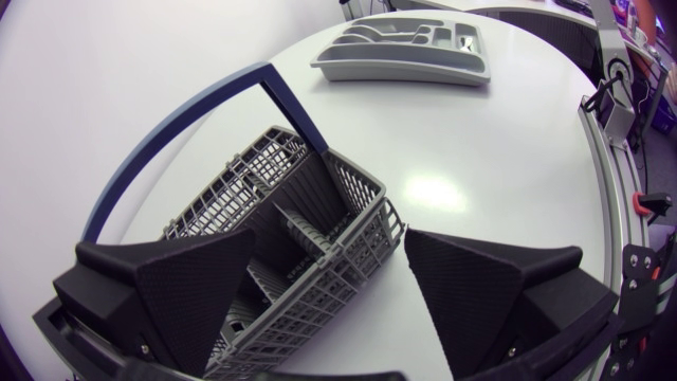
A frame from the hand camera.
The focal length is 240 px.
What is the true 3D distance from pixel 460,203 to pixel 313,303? From pixel 460,203 to pixel 313,303 it is 7.7 inches.
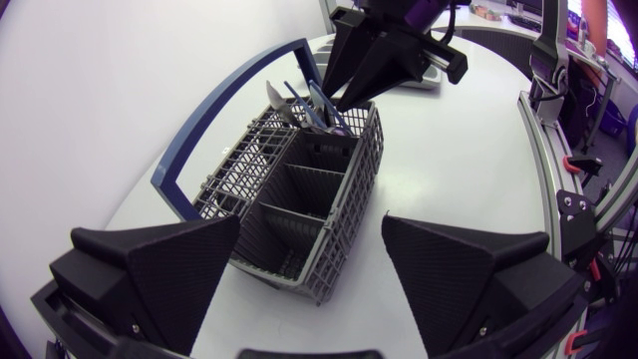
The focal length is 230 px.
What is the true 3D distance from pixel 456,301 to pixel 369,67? From pixel 456,301 to pixel 369,67 it is 6.7 inches.
